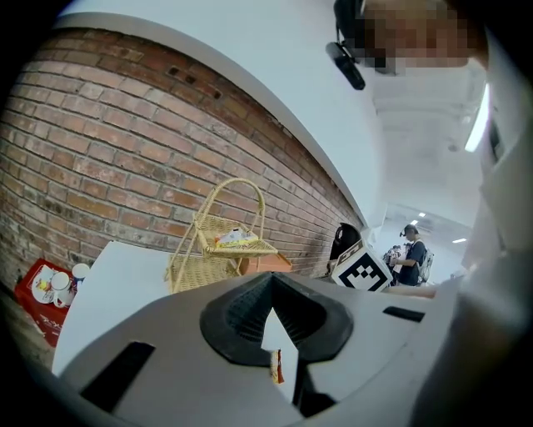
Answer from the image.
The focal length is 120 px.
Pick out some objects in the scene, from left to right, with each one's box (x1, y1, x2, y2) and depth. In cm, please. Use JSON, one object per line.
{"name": "two-tier wicker basket", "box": [166, 178, 277, 294], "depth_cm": 37.0}
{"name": "yellow snack packet", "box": [215, 228, 258, 248], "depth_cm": 22.1}
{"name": "orange box", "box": [240, 254, 292, 274], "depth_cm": 58.3}

